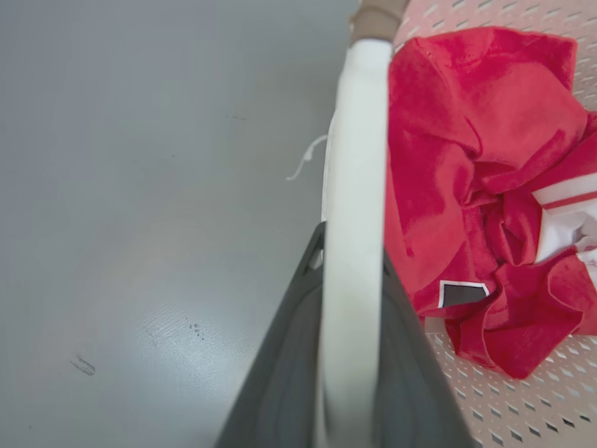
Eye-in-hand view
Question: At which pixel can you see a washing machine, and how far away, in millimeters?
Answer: not in this picture

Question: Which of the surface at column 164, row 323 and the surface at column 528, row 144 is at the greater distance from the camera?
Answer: surface at column 164, row 323

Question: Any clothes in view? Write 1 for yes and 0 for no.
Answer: 1

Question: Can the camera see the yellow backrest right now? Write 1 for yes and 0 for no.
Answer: 0

